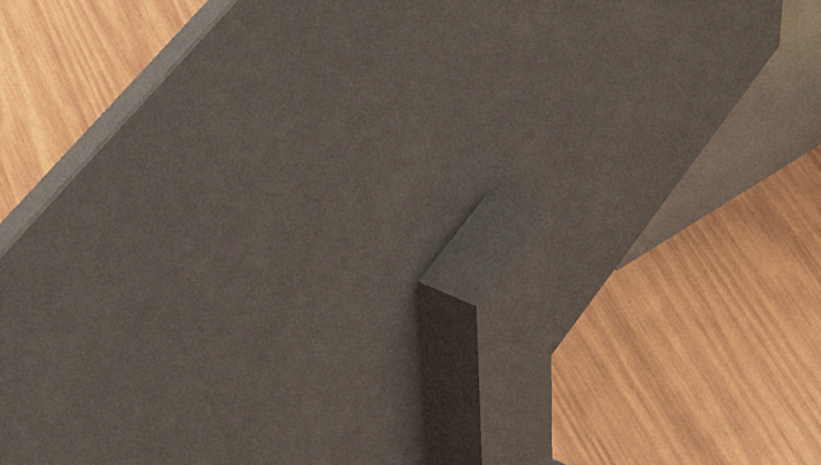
### Tell me how far into the scene the surface at column 516, row 76 sits, measured from the camera.
1.092 m.

### The surface at column 82, row 303 is it farther from camera than the surface at column 746, row 120?
No.

### How far back from the lens is the surface at column 477, row 6?
1.036 m.

### how far apart the surface at column 477, row 6 and the surface at column 697, row 42
0.247 m.

